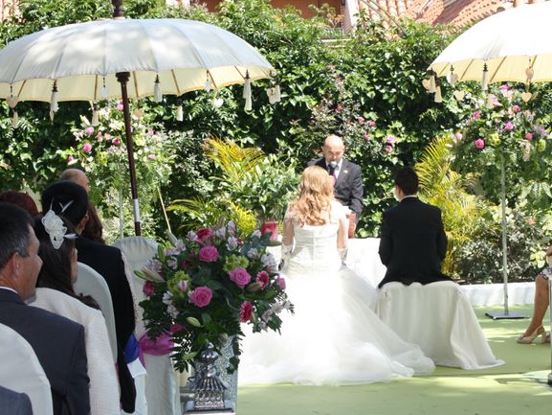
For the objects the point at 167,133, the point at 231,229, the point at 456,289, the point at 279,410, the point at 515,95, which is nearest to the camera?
the point at 231,229

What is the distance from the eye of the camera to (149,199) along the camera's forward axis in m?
14.2

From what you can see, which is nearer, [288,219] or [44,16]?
[288,219]

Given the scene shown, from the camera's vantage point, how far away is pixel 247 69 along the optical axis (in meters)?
9.15

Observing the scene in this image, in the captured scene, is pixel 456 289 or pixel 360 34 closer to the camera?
pixel 456 289

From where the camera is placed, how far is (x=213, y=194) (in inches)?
592

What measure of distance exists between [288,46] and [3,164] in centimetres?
434

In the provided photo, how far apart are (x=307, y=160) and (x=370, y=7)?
338 cm

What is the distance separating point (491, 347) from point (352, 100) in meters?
5.75

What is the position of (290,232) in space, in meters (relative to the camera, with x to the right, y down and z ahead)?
(0.13, 0.22, 9.84)

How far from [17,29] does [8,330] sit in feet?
43.9

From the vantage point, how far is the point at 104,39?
25.1 feet

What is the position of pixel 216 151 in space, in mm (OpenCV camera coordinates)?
(-805, -753, 14855)

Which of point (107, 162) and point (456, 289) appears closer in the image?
point (456, 289)

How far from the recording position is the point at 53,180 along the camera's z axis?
15045 millimetres

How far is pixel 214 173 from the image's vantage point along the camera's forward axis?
15.1 meters

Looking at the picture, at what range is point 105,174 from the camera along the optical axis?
1344 centimetres

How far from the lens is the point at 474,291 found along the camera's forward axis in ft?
44.9

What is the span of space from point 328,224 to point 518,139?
11.8 feet

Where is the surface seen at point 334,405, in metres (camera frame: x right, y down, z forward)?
(0.43, 1.47, 8.11)

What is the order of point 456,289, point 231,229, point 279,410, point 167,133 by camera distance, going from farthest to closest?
point 167,133
point 456,289
point 279,410
point 231,229

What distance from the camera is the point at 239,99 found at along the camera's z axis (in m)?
15.4

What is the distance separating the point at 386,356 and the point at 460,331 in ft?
2.73
